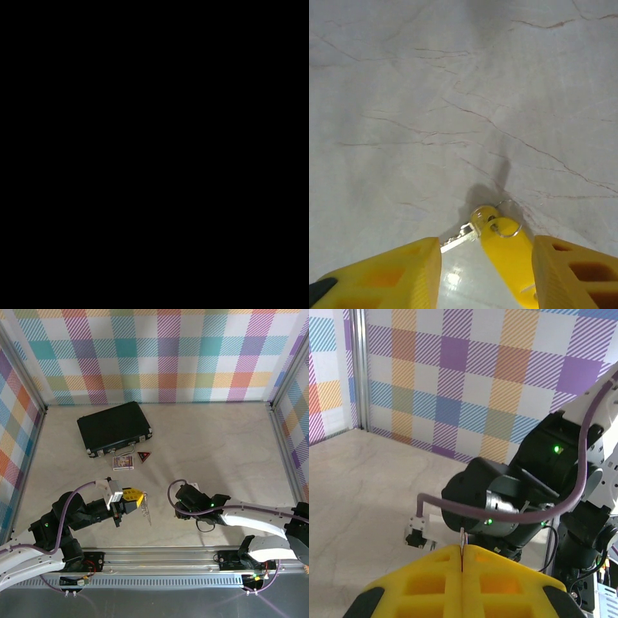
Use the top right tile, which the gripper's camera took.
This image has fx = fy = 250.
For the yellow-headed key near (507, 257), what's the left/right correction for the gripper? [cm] Right 1.1 centimetres.
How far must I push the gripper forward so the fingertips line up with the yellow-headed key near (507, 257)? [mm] About 18 millimetres.
